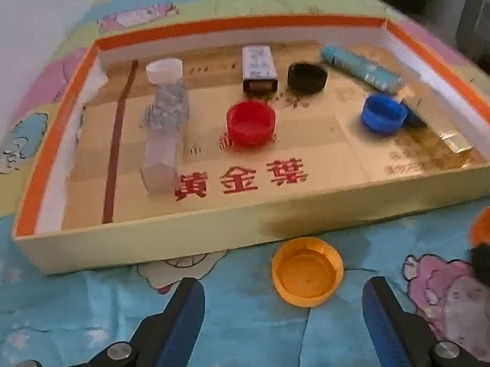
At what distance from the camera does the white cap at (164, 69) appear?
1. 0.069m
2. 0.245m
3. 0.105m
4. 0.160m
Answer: 2.
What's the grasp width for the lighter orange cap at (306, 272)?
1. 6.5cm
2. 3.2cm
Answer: 2.
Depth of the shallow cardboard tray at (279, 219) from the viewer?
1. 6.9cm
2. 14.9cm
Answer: 2.
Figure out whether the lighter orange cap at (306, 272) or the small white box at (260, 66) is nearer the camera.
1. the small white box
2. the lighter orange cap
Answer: 2.
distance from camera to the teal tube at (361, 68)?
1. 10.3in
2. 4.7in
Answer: 1.
